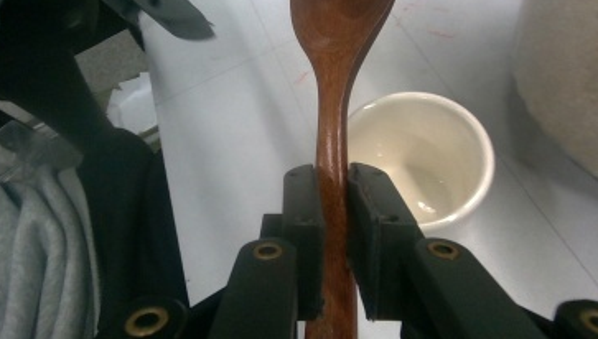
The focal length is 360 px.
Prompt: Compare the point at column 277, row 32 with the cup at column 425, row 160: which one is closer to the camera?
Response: cup at column 425, row 160

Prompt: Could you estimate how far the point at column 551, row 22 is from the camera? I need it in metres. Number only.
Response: 0.145

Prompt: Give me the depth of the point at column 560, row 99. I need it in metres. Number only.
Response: 0.156

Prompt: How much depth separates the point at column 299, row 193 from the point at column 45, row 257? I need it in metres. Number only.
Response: 0.199

